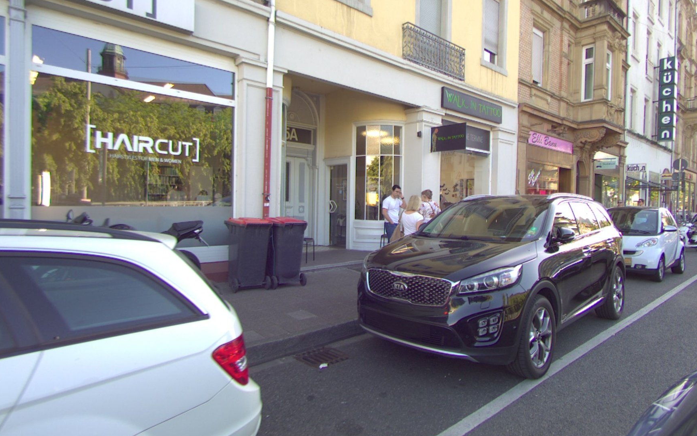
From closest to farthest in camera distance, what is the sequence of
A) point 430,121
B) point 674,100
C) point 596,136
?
point 430,121 → point 596,136 → point 674,100

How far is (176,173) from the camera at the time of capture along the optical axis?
10615 mm

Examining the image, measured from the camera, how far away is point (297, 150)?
10.9m

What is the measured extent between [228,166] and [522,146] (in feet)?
32.5

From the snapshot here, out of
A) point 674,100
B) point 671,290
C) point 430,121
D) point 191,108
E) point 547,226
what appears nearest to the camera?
point 547,226

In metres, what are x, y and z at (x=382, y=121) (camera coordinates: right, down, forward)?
(0.84, -2.31, 9.92)

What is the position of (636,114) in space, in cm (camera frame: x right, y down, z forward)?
(1575, -545, 2186)

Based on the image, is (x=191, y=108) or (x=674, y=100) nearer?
(x=191, y=108)

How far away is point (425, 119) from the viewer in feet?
31.9

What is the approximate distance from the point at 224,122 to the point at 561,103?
1327 cm

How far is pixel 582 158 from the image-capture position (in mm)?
16961

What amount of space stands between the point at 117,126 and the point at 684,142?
3701 cm

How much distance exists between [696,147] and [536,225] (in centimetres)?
4007

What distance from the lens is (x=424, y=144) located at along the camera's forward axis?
385 inches

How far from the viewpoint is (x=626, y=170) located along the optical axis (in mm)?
20364

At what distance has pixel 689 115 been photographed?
30.3 metres

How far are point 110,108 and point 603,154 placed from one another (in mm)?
19156

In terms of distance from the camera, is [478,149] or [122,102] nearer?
[122,102]

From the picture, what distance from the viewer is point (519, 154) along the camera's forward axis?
42.3 feet

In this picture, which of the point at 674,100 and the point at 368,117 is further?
the point at 674,100

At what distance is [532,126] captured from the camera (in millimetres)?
13329

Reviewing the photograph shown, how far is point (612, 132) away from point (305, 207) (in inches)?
536

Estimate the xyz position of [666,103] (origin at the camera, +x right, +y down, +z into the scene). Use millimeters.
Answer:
(18720, -6519, 23549)
